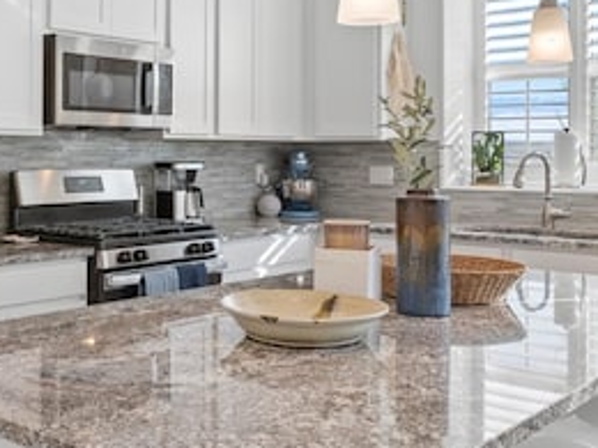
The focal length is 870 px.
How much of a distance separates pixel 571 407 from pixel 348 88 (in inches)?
150

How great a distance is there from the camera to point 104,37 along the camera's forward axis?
3.83 m

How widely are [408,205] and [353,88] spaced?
328 cm

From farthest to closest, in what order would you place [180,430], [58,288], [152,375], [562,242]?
[562,242], [58,288], [152,375], [180,430]

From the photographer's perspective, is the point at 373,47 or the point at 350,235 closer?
the point at 350,235

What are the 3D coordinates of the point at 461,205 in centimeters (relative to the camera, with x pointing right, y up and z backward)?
(88, 11, -501)

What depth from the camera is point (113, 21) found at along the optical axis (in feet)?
12.7

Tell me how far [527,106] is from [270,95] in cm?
140

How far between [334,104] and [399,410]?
397cm

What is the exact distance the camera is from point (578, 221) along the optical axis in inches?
182

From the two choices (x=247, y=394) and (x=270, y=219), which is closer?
(x=247, y=394)

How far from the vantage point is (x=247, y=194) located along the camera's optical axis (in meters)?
5.26

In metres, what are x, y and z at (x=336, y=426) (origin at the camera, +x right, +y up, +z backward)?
(0.04, -0.26, -1.16)

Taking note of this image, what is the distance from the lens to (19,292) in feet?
10.3

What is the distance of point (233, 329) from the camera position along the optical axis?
1.75m

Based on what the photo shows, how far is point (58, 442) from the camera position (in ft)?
3.42

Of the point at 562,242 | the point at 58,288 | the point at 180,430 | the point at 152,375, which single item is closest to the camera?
the point at 180,430

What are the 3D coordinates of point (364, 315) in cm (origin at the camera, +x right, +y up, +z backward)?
(11, -16, -163)

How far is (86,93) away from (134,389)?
266 centimetres

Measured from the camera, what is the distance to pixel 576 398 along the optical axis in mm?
1382

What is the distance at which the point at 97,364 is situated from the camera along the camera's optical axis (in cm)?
142

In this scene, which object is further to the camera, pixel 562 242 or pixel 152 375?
pixel 562 242

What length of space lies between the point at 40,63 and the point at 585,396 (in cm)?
277
